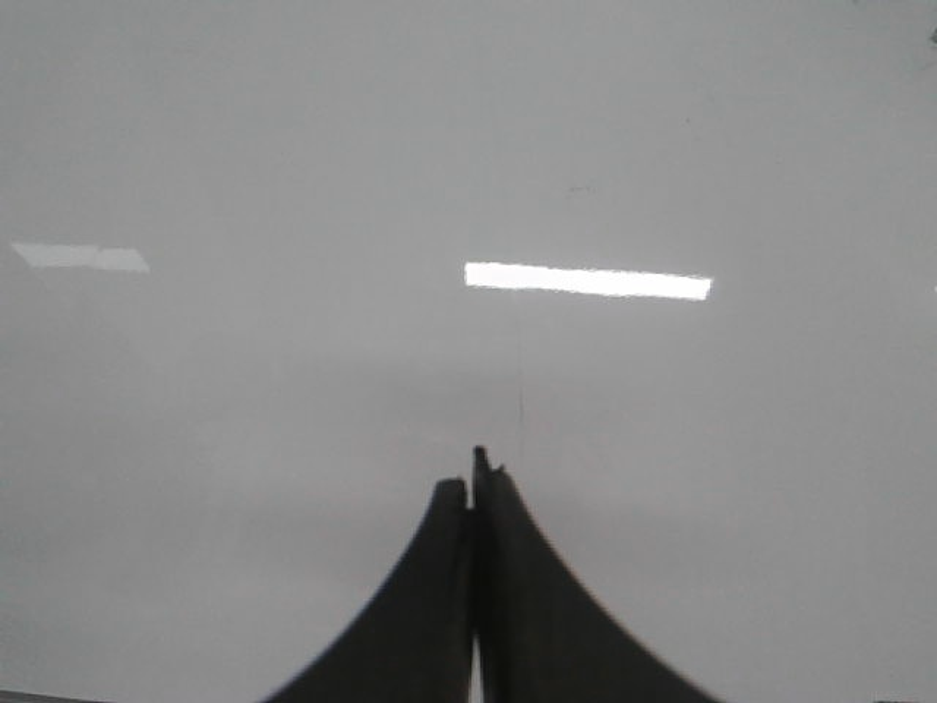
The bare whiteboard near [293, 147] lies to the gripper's left.
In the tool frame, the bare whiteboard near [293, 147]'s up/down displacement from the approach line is 3.6 cm up.
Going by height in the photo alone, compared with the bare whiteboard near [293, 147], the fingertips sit lower.
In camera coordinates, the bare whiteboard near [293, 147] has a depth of 32.1 cm.
